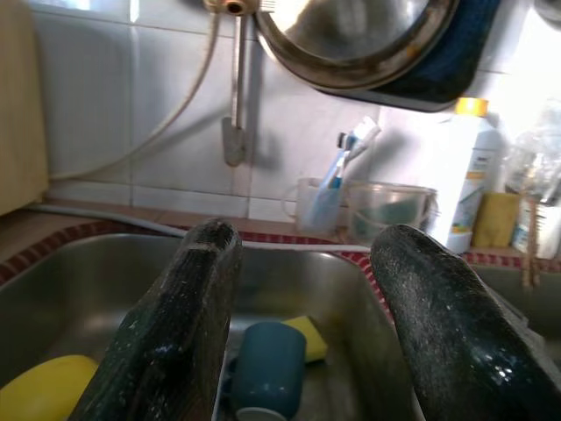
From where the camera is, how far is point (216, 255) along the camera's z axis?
77mm

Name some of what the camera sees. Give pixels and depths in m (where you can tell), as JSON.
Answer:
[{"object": "blue cup", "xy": [269, 371], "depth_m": 0.381}, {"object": "yellow sponge", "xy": [309, 336]}]

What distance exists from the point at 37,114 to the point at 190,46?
0.23m

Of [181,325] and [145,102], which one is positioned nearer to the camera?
[181,325]

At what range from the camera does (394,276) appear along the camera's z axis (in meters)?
0.09

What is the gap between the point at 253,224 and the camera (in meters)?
0.56

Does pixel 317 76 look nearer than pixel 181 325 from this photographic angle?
No

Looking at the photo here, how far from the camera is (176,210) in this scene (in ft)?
1.87

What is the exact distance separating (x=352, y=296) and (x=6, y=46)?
0.51m

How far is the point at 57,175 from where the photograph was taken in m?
0.54

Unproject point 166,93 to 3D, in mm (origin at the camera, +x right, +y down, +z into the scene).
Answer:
(-171, -170, 518)

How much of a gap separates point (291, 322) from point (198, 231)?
18.00 inches

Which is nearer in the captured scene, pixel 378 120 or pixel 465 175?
pixel 465 175

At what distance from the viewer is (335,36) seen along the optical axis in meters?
0.44

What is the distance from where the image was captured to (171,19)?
495mm

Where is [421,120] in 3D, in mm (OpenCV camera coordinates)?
(215, -138, 550)

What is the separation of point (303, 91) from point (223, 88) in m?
0.12

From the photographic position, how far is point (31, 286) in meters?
0.38
